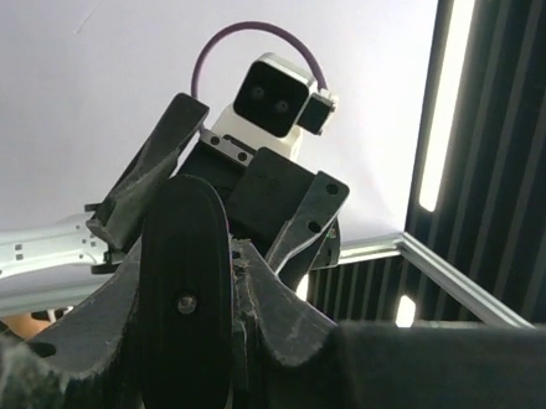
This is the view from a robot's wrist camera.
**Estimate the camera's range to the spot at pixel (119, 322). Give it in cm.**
about 8.5 centimetres

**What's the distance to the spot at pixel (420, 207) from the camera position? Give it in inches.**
about 121.8 inches

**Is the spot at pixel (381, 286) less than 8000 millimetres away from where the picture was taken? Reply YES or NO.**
YES

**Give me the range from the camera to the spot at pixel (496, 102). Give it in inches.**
about 99.1 inches

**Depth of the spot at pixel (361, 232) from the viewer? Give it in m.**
about 1.104 metres

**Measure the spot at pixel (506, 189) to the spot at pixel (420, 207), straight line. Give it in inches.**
about 22.5 inches

